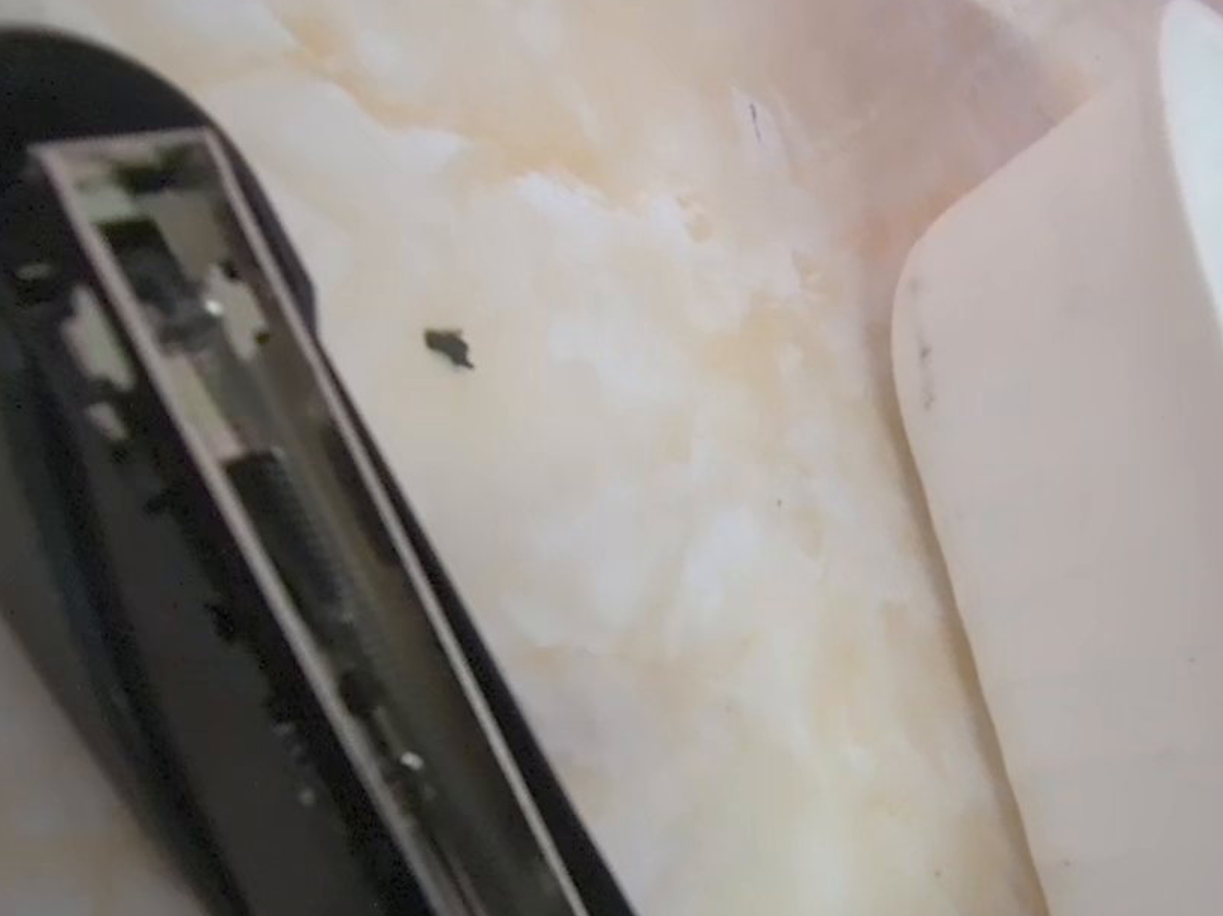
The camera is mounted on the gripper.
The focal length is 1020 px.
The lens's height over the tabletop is 0.11 m.
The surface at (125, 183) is 0.03 m above the tabletop.
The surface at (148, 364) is 0.03 m above the tabletop.
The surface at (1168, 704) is 0.04 m above the tabletop.
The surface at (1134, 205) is 0.06 m above the tabletop.
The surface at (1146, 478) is 0.05 m above the tabletop.
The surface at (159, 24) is 0.00 m above the tabletop.
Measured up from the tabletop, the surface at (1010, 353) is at 0.03 m.
